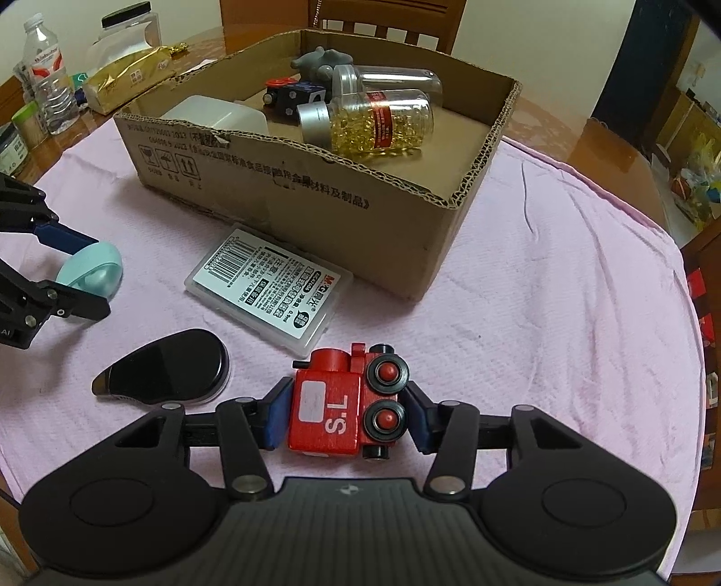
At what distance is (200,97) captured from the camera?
0.695 ft

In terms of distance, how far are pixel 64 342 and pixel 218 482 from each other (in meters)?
0.146

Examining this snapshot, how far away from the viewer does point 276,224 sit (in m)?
0.187

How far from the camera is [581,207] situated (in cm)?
24.4

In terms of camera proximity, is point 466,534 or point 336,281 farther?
point 336,281

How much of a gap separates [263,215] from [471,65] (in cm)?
25.3

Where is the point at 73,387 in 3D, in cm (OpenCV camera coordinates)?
(-17.2, 4.8, 15.2)

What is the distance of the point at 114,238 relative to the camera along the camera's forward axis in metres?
0.208

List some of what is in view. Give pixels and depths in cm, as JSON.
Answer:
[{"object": "white box", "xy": [216, 114], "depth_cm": 19.3}, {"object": "capsule bottle", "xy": [379, 123], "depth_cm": 19.7}, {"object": "red toy train", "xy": [344, 400], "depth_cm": 12.4}]

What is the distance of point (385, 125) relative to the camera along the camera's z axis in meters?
0.198

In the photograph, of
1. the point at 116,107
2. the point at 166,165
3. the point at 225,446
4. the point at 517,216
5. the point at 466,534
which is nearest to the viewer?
the point at 466,534

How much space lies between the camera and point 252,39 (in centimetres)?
45.4

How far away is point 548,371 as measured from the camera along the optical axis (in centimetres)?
17.0

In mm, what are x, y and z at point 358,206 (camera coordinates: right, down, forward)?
(4, -46, 143)

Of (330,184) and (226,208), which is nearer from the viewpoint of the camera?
(330,184)

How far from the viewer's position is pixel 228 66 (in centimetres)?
23.8

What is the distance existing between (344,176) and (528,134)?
12.32 inches

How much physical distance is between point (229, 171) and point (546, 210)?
0.803ft
